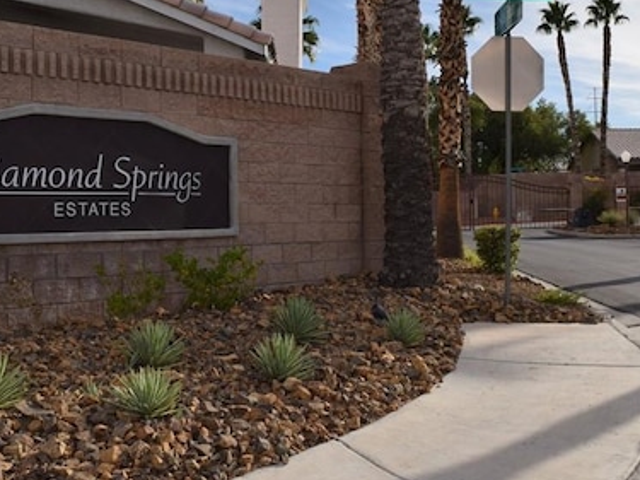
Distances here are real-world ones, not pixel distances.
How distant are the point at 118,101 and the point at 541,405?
203 inches

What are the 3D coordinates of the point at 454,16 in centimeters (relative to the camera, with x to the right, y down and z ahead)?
(279, -464, 1588)

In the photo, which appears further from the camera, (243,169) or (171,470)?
(243,169)

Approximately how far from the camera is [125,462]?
4.48 meters

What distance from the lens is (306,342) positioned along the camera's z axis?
6.82 meters

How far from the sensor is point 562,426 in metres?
5.33

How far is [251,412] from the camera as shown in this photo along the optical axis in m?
5.15

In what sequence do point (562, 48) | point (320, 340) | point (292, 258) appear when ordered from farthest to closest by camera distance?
point (562, 48) > point (292, 258) > point (320, 340)

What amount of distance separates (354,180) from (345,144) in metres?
0.49

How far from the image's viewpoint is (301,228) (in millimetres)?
9787

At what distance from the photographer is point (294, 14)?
18.7m

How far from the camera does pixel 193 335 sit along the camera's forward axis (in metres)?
7.12

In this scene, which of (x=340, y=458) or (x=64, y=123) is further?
(x=64, y=123)

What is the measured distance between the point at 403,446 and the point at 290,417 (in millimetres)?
769

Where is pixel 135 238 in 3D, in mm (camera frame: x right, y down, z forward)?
(-1882, -25, 8316)

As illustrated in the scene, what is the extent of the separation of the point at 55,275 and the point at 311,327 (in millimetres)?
2650

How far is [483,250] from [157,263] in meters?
6.86

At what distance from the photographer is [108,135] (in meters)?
8.10

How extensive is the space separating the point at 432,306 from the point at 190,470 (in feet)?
16.3

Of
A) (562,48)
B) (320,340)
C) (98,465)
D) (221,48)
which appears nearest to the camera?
(98,465)

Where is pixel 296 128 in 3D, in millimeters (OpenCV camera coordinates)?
(-289, -1373, 9714)

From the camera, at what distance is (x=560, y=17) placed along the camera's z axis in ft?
153

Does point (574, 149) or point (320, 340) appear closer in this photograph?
point (320, 340)
